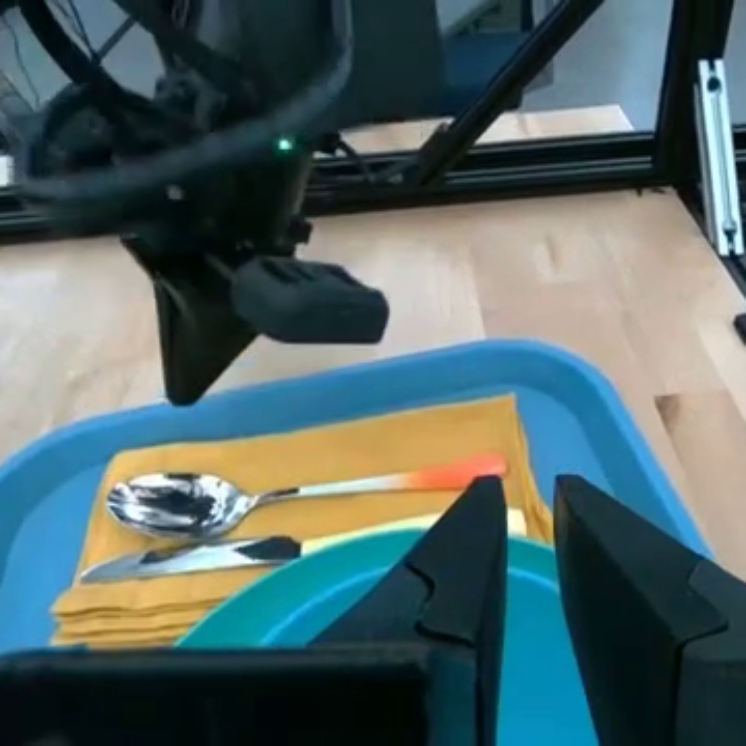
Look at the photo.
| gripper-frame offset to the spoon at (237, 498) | 128 mm to the left, 123 mm down, 213 mm forward |
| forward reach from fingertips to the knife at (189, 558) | 184 mm |
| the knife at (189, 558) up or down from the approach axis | down |
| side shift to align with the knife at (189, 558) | 145 mm to the left |
